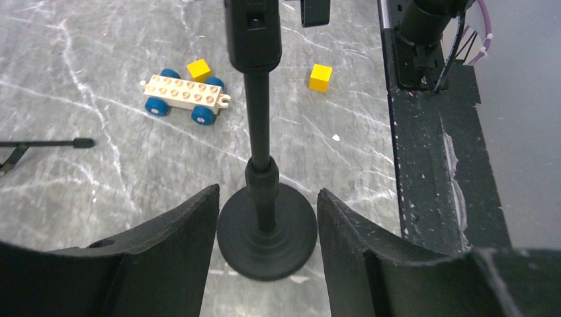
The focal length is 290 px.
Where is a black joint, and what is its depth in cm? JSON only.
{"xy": [262, 181], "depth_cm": 19.2}
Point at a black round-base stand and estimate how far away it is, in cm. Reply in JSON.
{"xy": [265, 255], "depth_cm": 30.0}
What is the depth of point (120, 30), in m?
0.45
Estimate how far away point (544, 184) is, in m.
0.34
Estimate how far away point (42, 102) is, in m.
0.39
